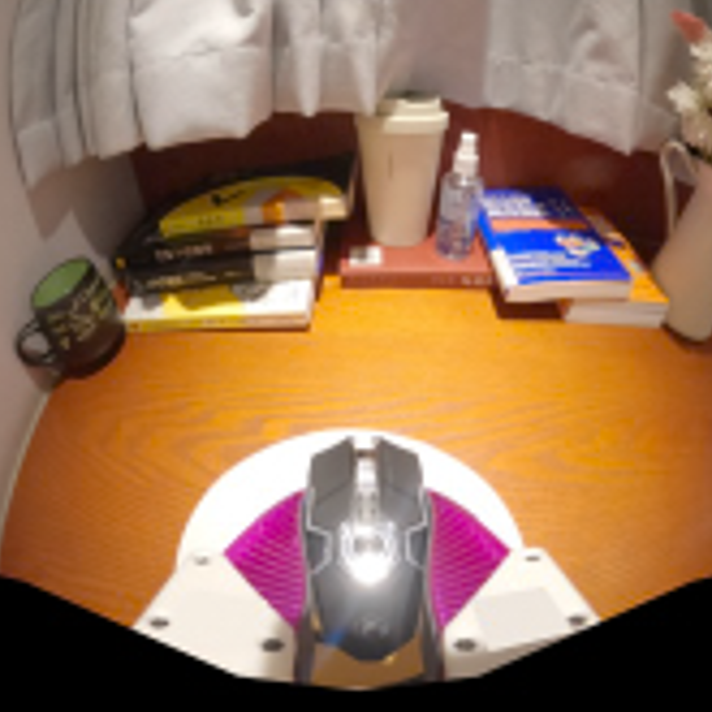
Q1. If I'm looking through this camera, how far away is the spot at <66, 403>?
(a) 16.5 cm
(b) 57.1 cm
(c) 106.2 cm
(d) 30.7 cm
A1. (d) 30.7 cm

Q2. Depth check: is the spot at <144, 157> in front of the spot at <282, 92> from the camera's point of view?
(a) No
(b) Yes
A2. (a) No

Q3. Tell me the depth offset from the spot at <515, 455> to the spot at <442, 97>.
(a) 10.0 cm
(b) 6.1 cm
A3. (b) 6.1 cm

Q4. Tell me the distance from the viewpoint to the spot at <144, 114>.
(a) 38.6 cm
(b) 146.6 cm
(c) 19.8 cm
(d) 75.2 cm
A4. (c) 19.8 cm

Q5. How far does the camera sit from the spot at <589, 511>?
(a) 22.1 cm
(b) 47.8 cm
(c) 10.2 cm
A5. (a) 22.1 cm

